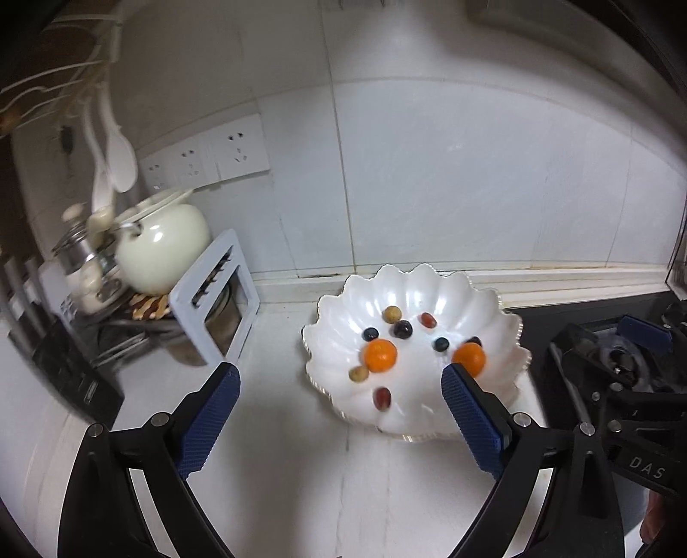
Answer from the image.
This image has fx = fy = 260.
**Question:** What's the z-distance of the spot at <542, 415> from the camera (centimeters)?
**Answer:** 23.7

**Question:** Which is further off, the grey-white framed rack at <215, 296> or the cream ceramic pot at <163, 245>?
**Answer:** grey-white framed rack

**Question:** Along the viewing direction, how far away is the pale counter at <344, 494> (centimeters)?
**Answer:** 21.9

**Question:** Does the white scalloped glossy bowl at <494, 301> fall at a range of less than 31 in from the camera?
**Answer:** yes

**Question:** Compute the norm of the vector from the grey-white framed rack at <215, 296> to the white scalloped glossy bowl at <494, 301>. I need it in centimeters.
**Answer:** 39.5

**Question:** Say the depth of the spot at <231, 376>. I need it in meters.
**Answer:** 0.099

